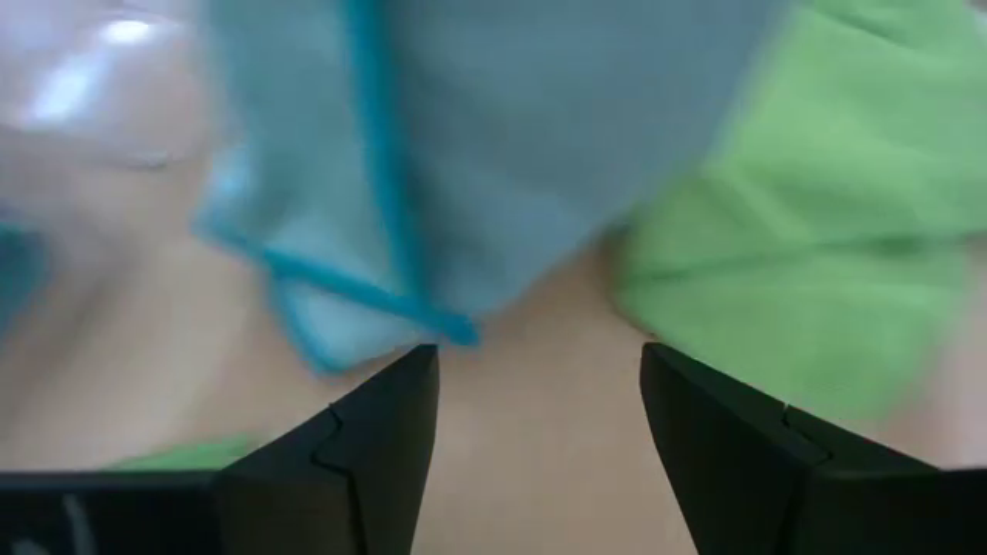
(1) Tell me the along-axis distance from the gripper's tips to the green towel at pixel <793, 264>. Reply in plain English.
Solution: Close to 4.0 inches.
(2) How should I move, left or right, to get my gripper in line with the green towel at pixel <793, 264>? Reply in plain English.
Solution: Right, no doubt.
